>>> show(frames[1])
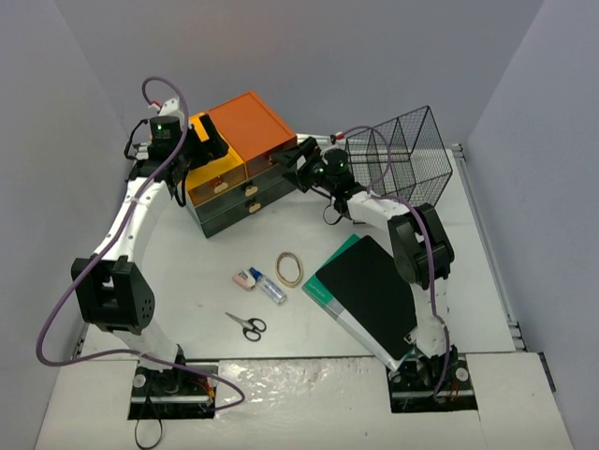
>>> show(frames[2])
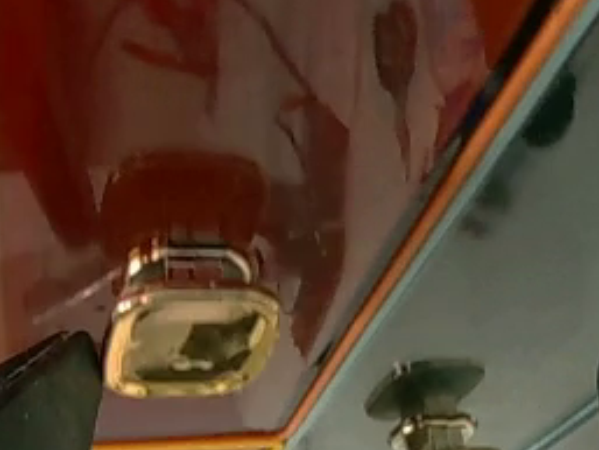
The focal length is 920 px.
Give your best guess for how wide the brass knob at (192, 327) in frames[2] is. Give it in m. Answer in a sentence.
The span of the brass knob at (192, 327) in frames[2] from edge to edge is 0.026 m.

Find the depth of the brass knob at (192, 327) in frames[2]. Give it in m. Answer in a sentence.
The depth of the brass knob at (192, 327) in frames[2] is 0.146 m.

